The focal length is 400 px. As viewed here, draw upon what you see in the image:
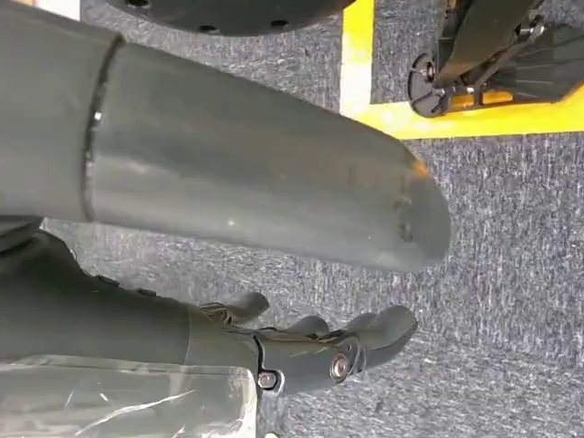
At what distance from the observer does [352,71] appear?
700mm

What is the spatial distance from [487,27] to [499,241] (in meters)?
0.34

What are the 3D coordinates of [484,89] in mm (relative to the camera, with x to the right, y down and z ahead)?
(265, -179, 532)

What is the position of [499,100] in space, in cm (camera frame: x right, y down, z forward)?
(28.8, -16.4, 53.3)

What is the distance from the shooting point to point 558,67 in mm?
484

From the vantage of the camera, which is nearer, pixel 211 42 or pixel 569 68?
pixel 569 68

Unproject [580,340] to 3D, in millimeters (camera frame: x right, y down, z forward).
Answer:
(381, 161, 498)

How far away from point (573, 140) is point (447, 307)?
294 mm

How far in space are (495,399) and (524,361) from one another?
76 millimetres

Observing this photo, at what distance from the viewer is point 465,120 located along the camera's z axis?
574mm

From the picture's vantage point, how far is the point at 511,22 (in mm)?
302

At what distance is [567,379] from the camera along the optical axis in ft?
1.68

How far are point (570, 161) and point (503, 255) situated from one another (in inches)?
6.02

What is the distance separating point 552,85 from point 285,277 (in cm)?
56.7

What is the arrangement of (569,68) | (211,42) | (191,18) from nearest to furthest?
(191,18), (569,68), (211,42)

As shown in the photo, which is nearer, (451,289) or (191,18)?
(191,18)

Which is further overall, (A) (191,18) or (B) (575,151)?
(B) (575,151)

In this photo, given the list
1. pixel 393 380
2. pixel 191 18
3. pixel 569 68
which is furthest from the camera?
pixel 393 380

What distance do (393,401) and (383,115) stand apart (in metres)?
0.50

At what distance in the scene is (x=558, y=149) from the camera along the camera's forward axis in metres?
0.50

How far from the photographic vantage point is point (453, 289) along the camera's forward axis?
0.60 meters

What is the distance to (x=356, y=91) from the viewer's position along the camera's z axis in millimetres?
697

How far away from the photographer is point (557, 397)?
0.52 meters
